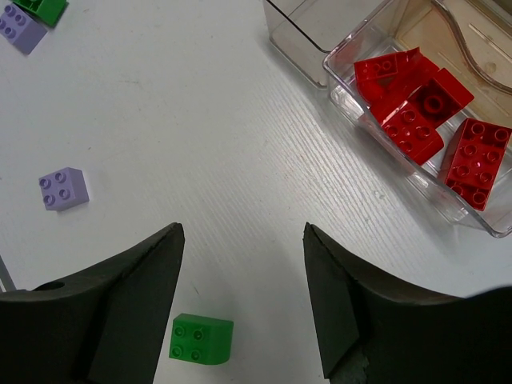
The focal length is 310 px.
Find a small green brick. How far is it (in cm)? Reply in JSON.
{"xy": [201, 338], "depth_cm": 24.9}
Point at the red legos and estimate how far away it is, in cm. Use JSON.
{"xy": [416, 120], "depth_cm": 23.3}
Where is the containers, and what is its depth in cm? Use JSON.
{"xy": [300, 41], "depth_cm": 23.3}
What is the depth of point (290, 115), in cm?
27.7
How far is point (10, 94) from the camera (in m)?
0.323
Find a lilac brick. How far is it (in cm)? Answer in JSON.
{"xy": [63, 190], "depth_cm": 28.1}
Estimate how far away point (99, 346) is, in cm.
7.1
